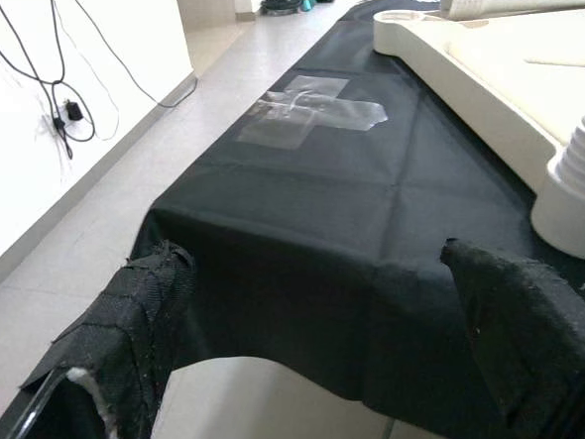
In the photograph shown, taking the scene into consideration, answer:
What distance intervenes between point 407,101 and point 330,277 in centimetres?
23.9

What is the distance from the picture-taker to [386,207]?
0.279 m

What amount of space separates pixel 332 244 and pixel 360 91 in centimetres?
23.8

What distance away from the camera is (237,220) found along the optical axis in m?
0.275

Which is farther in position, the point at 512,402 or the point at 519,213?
the point at 519,213

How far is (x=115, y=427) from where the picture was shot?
0.064 meters

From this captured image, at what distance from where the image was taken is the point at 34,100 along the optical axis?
1196 mm

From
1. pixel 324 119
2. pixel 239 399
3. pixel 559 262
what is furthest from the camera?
pixel 239 399

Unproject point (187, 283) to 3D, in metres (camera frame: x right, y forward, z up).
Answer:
(-0.024, 0.092, -0.015)

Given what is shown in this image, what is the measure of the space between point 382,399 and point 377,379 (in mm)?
21

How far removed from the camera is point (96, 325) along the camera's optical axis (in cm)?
6.5

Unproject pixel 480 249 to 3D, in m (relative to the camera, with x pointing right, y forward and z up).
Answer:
(0.043, 0.092, -0.007)

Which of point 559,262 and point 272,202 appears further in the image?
point 272,202

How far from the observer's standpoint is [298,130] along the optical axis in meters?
0.369

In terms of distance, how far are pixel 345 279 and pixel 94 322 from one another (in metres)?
0.193

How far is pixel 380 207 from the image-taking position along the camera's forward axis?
0.279m

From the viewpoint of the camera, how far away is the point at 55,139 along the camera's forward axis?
1.282 metres

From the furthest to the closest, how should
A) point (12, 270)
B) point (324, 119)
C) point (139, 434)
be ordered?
point (12, 270) > point (324, 119) > point (139, 434)

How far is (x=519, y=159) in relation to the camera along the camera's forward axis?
29.1 cm

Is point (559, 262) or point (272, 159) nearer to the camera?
point (559, 262)

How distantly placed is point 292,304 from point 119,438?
0.208 metres

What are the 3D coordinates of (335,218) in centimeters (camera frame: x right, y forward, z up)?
(2.9, 27.2, 0.0)

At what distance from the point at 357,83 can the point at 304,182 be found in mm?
198
